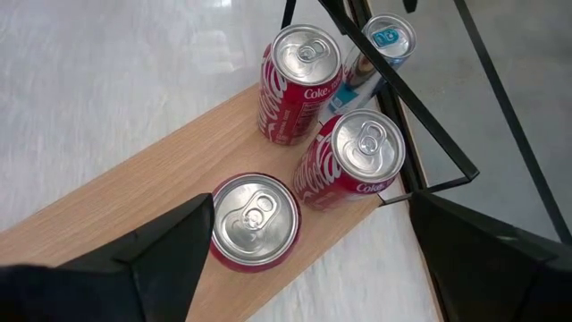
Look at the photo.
fingertip-to-blue-and-silver Red Bull can at column 390, row 34 distance	241 millimetres
fingertip-to-lid at column 307, row 58 distance	142 millimetres
